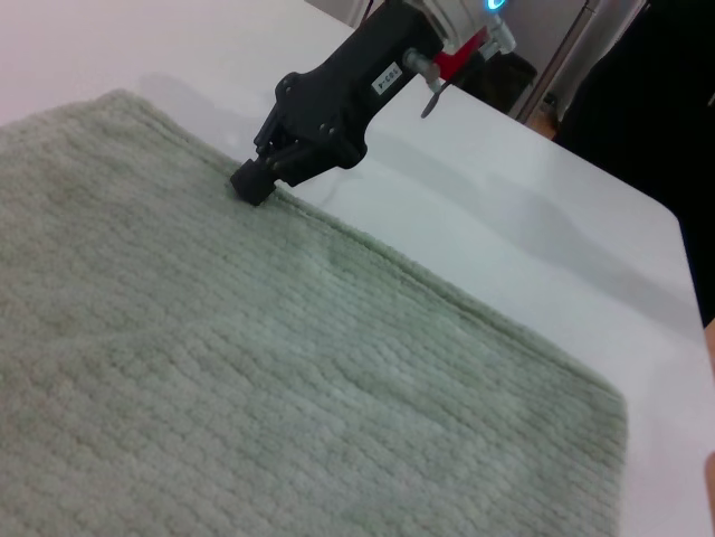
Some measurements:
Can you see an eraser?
No

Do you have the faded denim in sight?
No

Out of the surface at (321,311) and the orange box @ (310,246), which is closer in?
I can't answer that: there isn't an orange box in the photo.

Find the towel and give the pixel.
(223,368)

